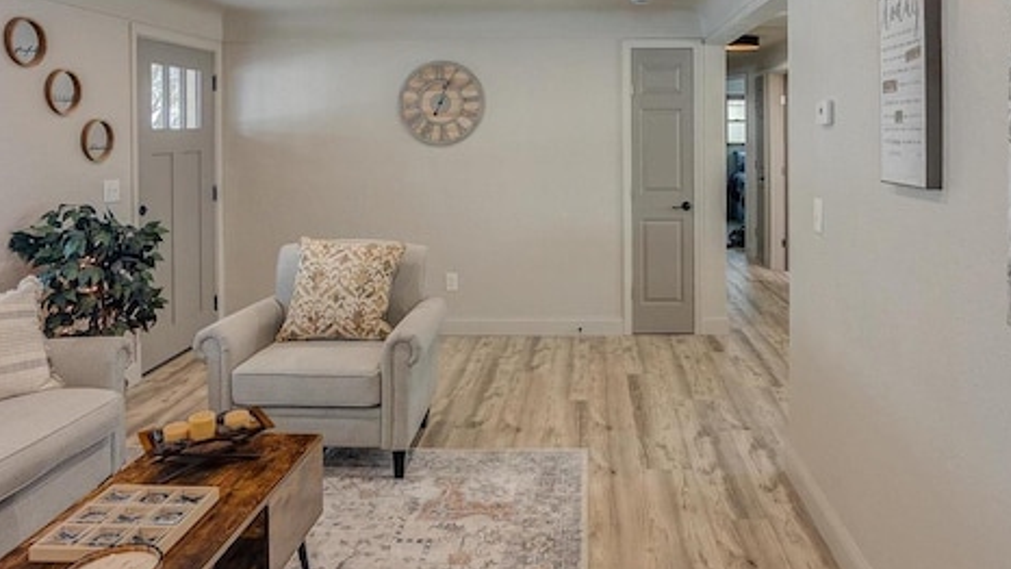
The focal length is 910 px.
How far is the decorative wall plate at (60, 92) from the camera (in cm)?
478.1
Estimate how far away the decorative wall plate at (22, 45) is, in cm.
447.7
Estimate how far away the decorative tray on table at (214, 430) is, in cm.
261.7
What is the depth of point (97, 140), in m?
5.08
